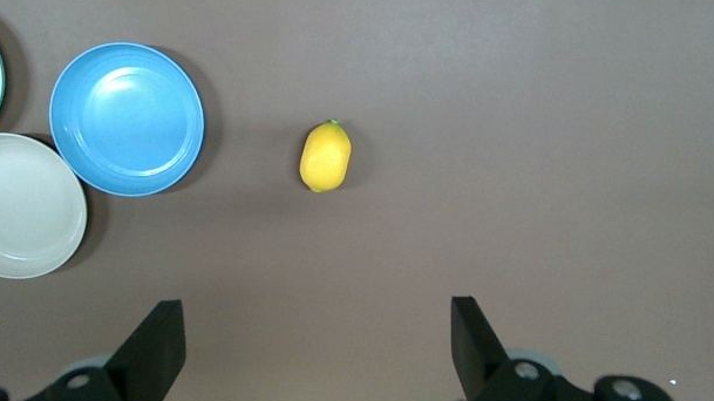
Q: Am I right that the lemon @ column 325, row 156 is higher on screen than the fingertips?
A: yes
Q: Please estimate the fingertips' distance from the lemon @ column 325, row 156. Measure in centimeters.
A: 38.2
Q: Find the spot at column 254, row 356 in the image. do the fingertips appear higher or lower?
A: higher
